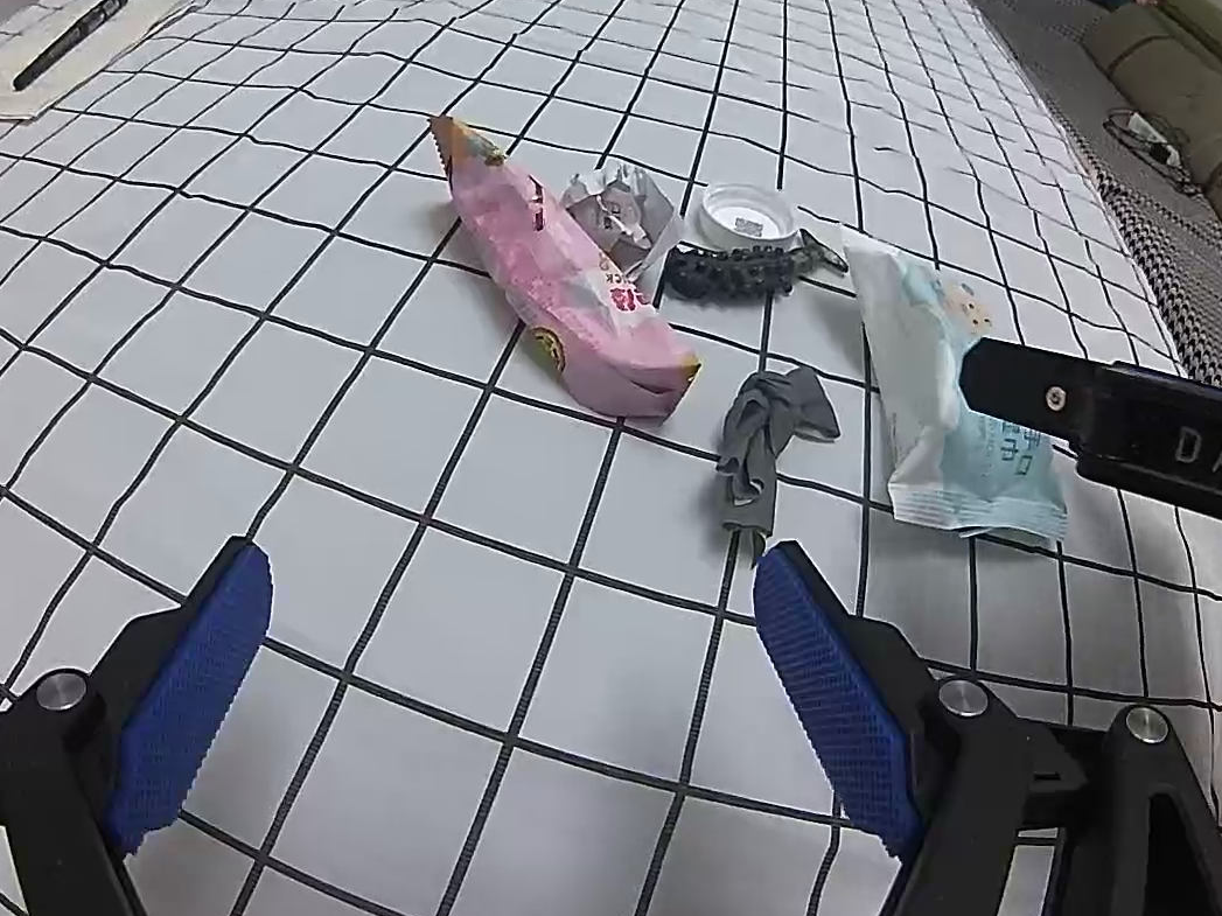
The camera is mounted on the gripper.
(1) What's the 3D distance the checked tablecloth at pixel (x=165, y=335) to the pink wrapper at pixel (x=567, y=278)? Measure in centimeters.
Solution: About 13.2 centimeters
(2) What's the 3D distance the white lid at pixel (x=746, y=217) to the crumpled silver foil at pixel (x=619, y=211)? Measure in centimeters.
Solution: About 8.0 centimeters
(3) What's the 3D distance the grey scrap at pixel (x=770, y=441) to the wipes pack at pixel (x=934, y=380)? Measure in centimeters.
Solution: About 5.3 centimeters
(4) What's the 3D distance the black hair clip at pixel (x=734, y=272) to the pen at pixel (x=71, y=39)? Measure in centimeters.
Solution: About 43.2 centimeters
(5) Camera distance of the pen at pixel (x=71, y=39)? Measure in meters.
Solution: About 0.373 meters
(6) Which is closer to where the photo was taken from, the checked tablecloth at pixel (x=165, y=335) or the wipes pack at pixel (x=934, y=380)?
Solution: The wipes pack
